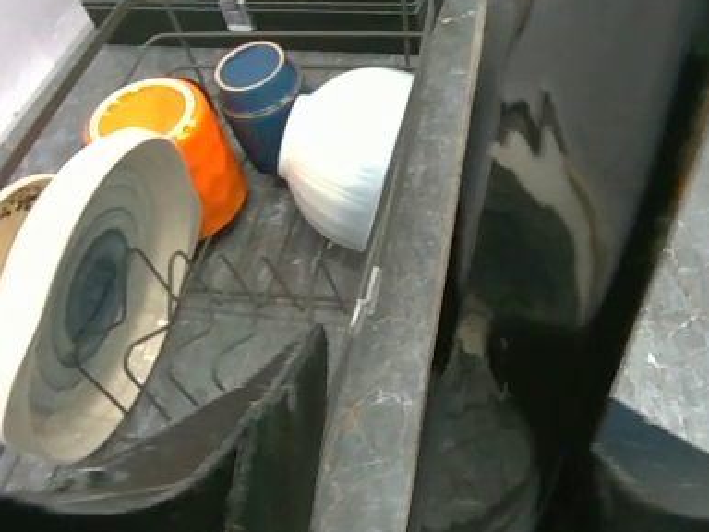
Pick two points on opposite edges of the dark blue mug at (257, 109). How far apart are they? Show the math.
Real size: about 5.7 cm
Opposite edges: (228, 124), (303, 87)
Size in pixels = sqrt((303 - 228)^2 + (124 - 87)^2) = 84 px
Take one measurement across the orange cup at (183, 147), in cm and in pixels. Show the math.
Real size: about 11.1 cm
Opposite edges: (116, 93), (245, 197)
Size in pixels = sqrt((245 - 116)^2 + (197 - 93)^2) = 166 px
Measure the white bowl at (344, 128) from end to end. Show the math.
Real size: about 10.0 cm
Opposite edges: (315, 227), (359, 69)
Size in pixels = sqrt((359 - 315)^2 + (227 - 69)^2) = 164 px
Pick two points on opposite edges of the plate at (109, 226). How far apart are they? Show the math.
Real size: about 16.7 cm
Opposite edges: (34, 455), (140, 130)
Size in pixels = sqrt((140 - 34)^2 + (455 - 130)^2) = 342 px
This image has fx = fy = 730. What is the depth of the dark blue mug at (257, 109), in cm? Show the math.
Distance from the camera = focal length * real size / size in pixels = 730 * 5.7 / 84 = 49.5 cm
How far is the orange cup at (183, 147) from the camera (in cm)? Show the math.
Distance from the camera = focal length * real size / size in pixels = 730 * 11.1 / 166 = 48.8 cm
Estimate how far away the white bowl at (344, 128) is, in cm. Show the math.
Distance from the camera = focal length * real size / size in pixels = 730 * 10.0 / 164 = 44.5 cm
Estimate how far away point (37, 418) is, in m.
0.35
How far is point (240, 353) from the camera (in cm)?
48.0
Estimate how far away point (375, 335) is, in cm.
47.3
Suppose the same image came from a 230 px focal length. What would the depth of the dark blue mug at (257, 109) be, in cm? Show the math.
Distance from the camera = focal length * real size / size in pixels = 230 * 5.7 / 84 = 15.6 cm
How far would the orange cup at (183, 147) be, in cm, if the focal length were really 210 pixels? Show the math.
Distance from the camera = focal length * real size / size in pixels = 210 * 11.1 / 166 = 14.0 cm
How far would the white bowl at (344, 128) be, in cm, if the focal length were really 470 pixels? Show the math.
Distance from the camera = focal length * real size / size in pixels = 470 * 10.0 / 164 = 28.7 cm
